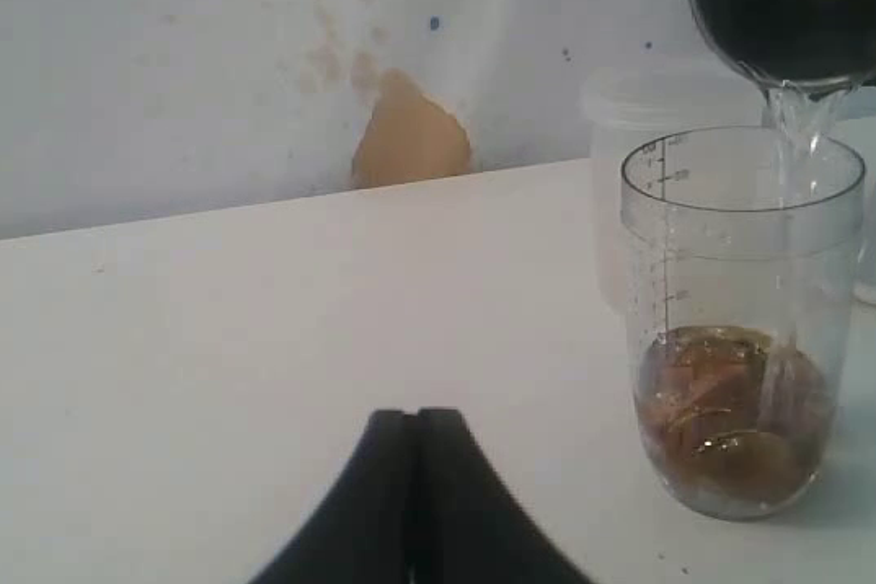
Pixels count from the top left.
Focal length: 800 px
Input: How distant is the frosted plastic cup at pixel (638, 113) from the gripper fingertips? [inches]
Output: The frosted plastic cup at pixel (638, 113) lies roughly 13.2 inches from the fingertips.
Input: sideways move needed to align with the measuring cup at pixel (739, 327)? [inches]
Output: Relative to the jaws, the side-to-side position of the measuring cup at pixel (739, 327) is 4.8 inches right.
Input: Along the gripper's pointing direction, how far is the fingertip plane from the measuring cup at pixel (739, 327)? [inches]
Output: Looking down the gripper's axis, the fingertips are behind the measuring cup at pixel (739, 327) by 6.4 inches.
